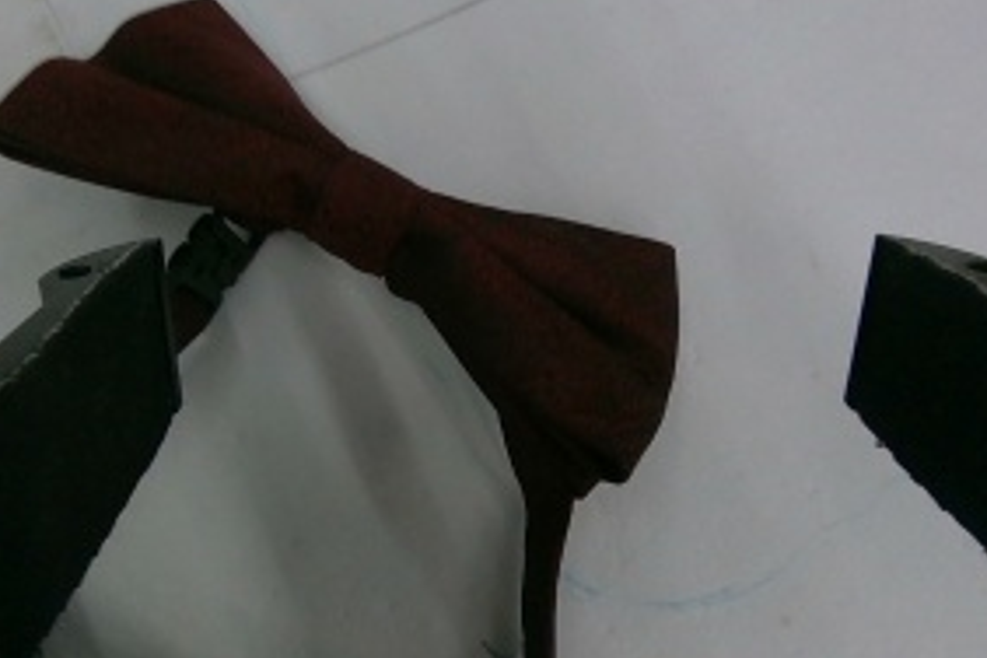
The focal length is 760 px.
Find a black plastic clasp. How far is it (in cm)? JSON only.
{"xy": [211, 257], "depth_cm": 14.4}
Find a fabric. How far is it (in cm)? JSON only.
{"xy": [169, 120], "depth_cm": 13.3}
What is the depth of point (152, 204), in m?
0.153
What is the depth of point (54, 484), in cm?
6.9
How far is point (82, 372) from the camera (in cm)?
7.4
